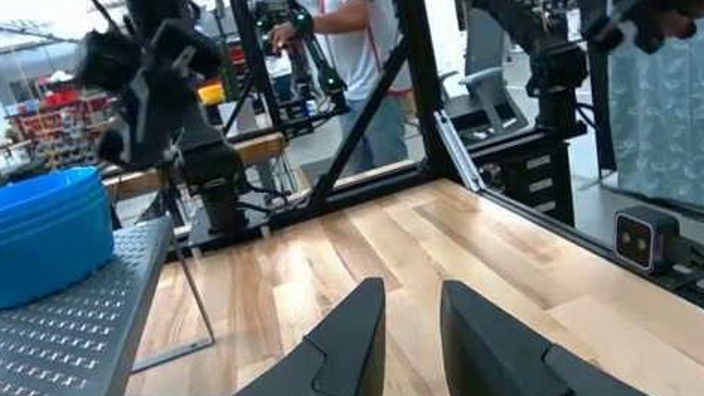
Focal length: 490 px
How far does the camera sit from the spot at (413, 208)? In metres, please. 0.741 metres
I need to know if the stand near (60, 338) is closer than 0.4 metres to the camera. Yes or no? Yes
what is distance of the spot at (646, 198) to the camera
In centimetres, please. 279.4 centimetres
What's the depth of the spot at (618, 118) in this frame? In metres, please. 2.813 metres
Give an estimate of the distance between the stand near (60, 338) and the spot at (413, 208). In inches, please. 21.3 inches
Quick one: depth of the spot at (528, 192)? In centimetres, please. 86.9 centimetres
